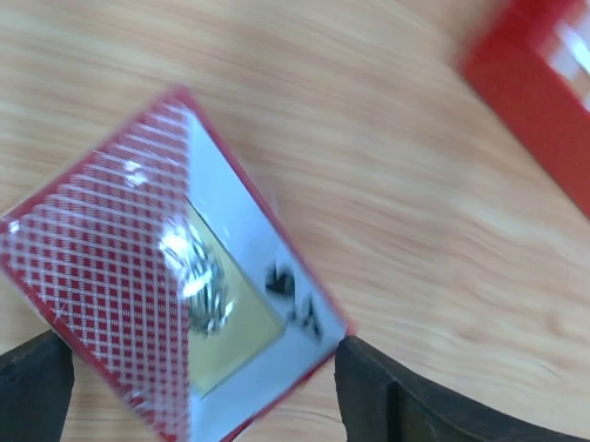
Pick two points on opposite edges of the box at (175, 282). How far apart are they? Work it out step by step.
True size ≈ 5.9 cm
Edge pixels: (83, 357), (269, 208)
Size in the image = √((269 - 83)² + (357 - 208)²) = 238 px
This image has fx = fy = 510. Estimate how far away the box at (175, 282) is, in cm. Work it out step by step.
Distance = focal length × true size / size in the image = 510 × 5.9 / 238 = 12.6 cm
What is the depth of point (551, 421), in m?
0.214
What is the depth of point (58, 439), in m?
0.133
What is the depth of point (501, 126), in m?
0.175
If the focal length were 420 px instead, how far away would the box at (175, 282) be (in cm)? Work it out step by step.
Distance = focal length × true size / size in the image = 420 × 5.9 / 238 = 10.4 cm
